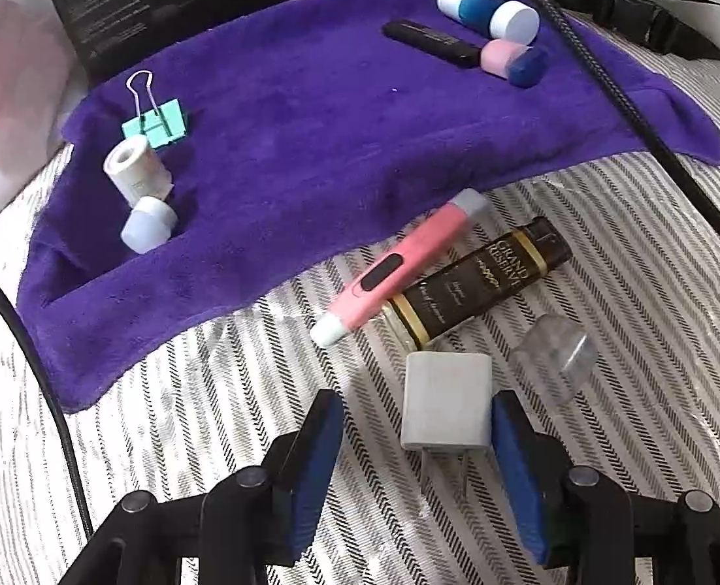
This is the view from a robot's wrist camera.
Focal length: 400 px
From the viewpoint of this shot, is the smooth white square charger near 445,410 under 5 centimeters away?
No.
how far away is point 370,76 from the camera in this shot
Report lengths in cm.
22.4 centimeters.
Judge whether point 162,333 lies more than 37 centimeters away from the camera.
No.
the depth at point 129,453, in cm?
14.0 centimeters.
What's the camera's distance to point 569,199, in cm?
16.7 centimeters.
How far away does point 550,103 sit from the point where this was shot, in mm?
197 millimeters.
